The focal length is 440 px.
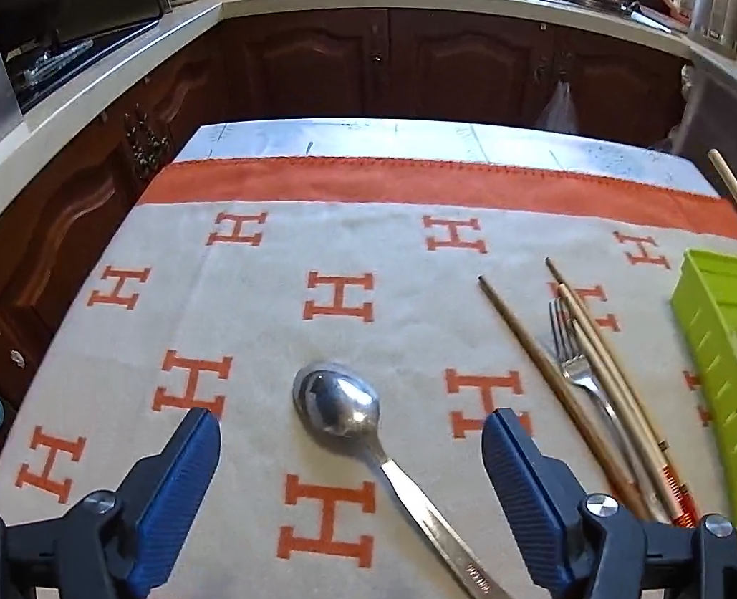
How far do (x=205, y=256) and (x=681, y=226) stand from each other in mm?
449

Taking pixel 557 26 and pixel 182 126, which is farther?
pixel 557 26

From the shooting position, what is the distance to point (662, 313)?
28.6 centimetres

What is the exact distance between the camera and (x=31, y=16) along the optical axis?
413mm

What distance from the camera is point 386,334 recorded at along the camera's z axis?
276mm

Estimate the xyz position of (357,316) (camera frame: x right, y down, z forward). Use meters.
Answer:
(-0.007, 0.011, 0.286)

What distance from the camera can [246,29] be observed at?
0.787m

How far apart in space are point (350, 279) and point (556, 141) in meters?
0.340

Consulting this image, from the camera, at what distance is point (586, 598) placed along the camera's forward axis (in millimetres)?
52

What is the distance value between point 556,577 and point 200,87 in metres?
0.895

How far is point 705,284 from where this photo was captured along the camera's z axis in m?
0.242

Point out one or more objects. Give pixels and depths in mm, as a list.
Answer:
- pale cloth (276, 261): 322 mm
- metal spoon (341, 405): 230 mm

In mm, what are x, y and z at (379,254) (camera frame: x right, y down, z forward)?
(9, -34, 327)

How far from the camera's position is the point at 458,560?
18.0 centimetres

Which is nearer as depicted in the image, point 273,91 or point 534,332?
point 534,332

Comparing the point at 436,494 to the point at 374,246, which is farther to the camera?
the point at 374,246

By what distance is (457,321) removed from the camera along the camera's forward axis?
28.3cm

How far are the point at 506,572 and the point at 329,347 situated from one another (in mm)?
166
